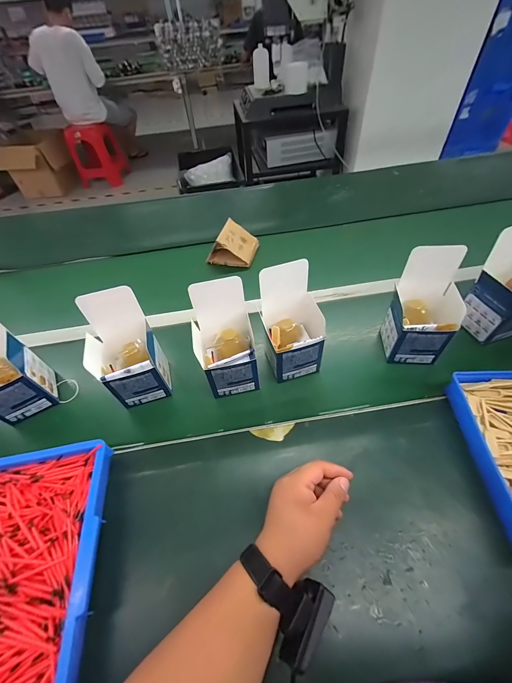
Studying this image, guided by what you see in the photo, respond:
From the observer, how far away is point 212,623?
278mm

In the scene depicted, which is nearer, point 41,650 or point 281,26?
point 41,650

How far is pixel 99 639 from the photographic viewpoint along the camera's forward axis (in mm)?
318

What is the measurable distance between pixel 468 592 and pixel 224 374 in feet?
1.277

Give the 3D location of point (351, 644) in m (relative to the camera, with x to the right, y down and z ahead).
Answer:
(0.099, 0.315, 0.295)

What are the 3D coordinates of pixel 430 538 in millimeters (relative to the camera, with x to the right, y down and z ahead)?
(214, 242, 348)

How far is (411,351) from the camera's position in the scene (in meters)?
0.479

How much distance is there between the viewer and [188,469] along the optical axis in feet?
1.424

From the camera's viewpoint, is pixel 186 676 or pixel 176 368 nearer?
pixel 186 676

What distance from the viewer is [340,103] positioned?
65.34 inches

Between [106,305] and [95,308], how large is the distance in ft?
0.055

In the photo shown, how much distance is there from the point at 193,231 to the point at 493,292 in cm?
89.6

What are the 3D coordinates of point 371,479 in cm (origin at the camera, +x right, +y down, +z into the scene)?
(16.2, 19.3, 39.6)

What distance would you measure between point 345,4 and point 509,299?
5.801ft

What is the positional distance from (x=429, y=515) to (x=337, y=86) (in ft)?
6.848

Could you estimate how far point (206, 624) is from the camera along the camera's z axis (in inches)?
10.97

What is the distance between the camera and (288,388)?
1.695ft

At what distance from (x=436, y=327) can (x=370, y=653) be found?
0.401m

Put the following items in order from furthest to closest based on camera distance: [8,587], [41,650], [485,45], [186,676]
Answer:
1. [485,45]
2. [8,587]
3. [41,650]
4. [186,676]

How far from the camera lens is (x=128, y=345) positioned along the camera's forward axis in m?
0.460

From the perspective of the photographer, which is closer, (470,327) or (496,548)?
(496,548)

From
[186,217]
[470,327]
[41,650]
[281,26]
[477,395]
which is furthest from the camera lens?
[281,26]

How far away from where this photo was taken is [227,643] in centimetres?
26.5
